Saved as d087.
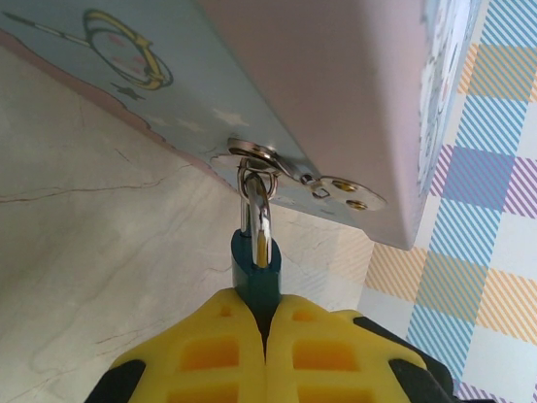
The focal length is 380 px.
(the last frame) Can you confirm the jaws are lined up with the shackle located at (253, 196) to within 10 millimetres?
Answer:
no
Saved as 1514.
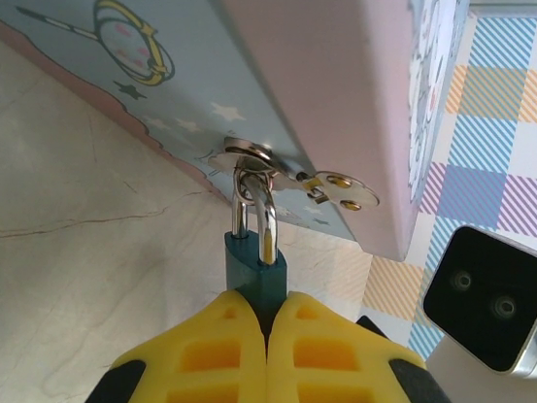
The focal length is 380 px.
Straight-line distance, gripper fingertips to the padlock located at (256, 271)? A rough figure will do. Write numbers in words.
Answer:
seventeen millimetres
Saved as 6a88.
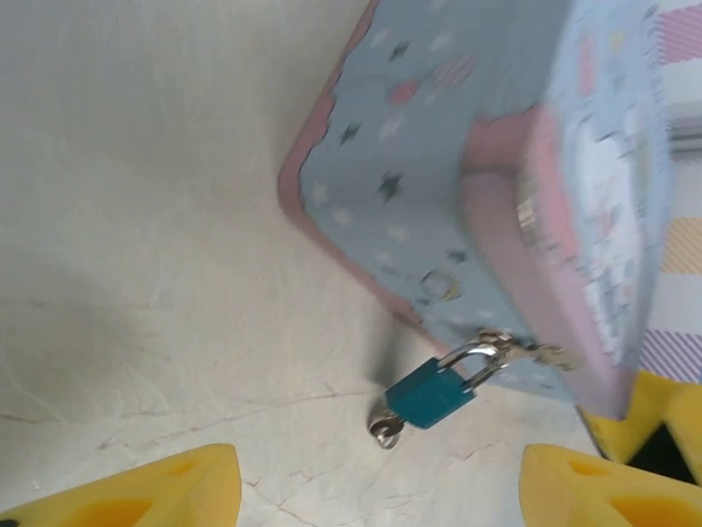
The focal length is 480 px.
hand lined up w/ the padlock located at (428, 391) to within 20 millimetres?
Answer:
no
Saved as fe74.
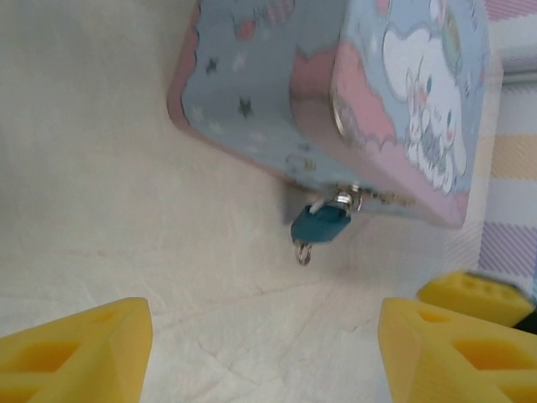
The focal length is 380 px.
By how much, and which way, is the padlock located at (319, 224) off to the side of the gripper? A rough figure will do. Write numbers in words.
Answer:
twenty-nine millimetres to the right
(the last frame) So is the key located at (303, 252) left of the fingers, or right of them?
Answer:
right
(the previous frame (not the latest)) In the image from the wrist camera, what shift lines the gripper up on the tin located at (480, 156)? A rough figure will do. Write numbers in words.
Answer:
twenty-one millimetres to the right, fifty-four millimetres up
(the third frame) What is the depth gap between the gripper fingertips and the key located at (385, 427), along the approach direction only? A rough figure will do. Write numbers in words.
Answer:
seventy-eight millimetres
